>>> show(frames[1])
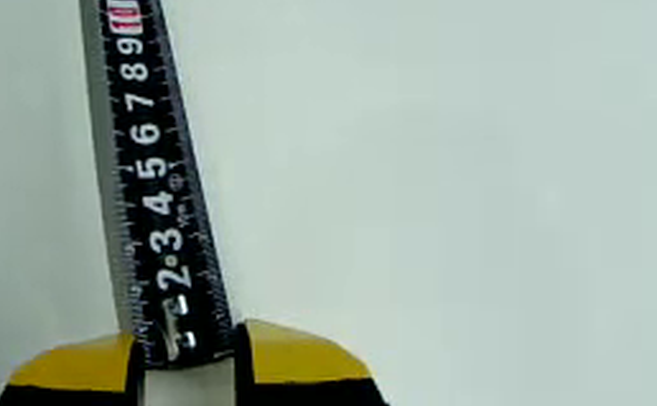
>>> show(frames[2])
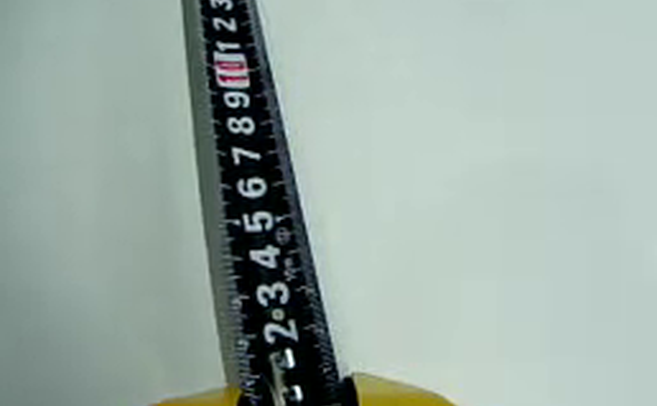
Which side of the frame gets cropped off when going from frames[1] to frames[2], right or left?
Right.
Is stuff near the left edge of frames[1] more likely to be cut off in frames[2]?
No.
